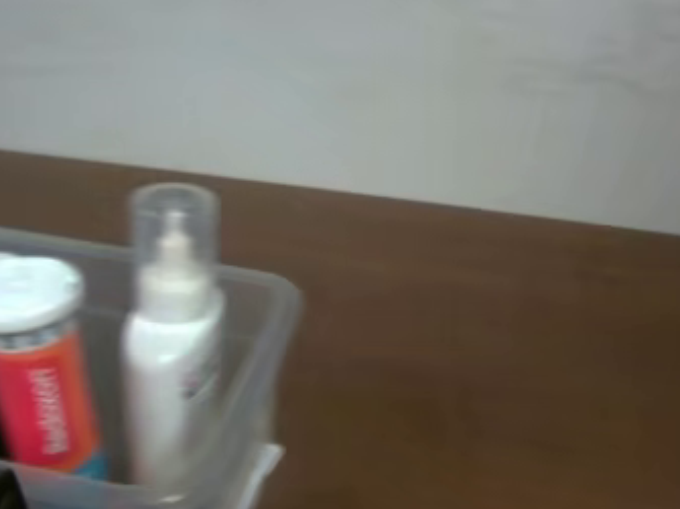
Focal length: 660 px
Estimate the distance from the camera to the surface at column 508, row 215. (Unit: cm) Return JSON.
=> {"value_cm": 60.7}
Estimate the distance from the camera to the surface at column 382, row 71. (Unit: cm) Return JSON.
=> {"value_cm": 56.5}
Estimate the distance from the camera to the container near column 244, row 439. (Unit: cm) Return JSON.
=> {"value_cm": 22.8}
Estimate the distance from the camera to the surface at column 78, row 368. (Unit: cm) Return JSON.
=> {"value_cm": 21.1}
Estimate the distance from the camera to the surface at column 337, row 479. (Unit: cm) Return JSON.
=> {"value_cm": 32.0}
